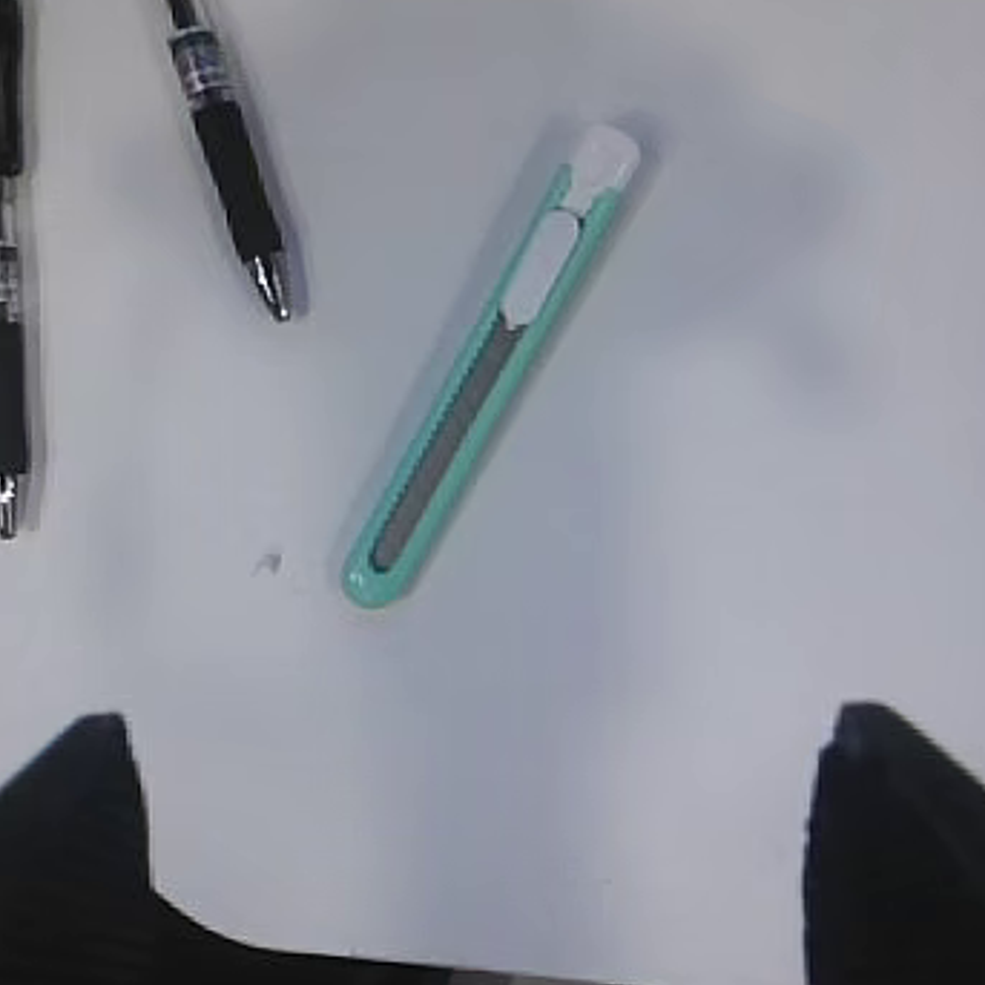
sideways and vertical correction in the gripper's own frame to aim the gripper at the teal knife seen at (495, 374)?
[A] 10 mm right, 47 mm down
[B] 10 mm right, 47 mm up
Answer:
A
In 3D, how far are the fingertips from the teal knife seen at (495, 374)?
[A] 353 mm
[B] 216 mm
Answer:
B
